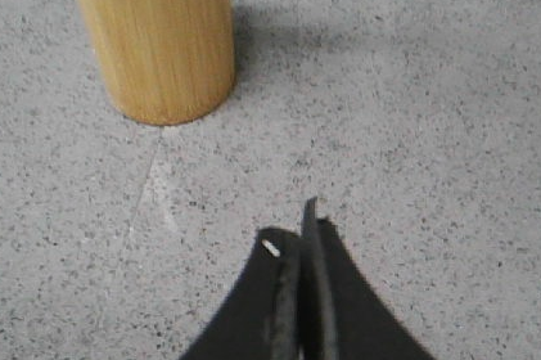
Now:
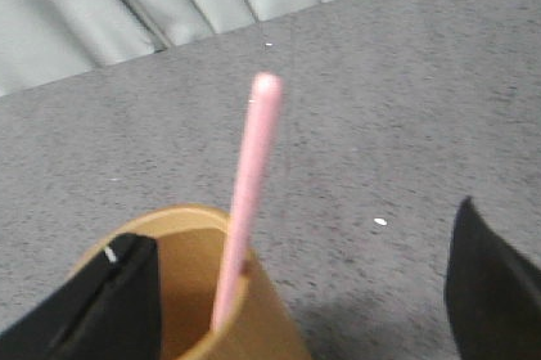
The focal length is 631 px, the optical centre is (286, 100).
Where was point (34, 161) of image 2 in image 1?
out of view
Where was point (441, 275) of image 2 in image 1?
[336, 7]
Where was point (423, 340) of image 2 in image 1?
[310, 40]
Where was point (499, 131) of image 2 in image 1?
out of view
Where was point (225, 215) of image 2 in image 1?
out of view
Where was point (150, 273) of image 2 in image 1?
on the gripper
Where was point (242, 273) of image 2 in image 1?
out of view
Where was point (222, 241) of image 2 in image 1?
out of view
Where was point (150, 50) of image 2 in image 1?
out of view
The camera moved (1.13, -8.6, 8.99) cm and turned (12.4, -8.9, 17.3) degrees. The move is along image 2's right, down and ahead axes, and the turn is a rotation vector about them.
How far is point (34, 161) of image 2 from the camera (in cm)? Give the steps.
In image 1: out of view, so can't triangulate
Depth by eye ≈ 60.2 cm
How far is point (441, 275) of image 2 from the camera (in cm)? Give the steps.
In image 1: (336, 7)
Lens distortion: small
Corrected for the turn = (336, 7) rotated by (-12.4, 8.9, -17.3) degrees = (424, 116)
Parallax in y = 116 − 275 = -159 px
Pixels from centre = 116 − 100 = 16 px
Depth = (focal length × move down − pixels from centre × move ahead) ÷ parallax = (631 × (-8.6) − 16 × 8.99) ÷ (-159) = (-5426.6 − 143.84) ÷ (-159) = -5570.44 ÷ (-159) = 35.0 cm
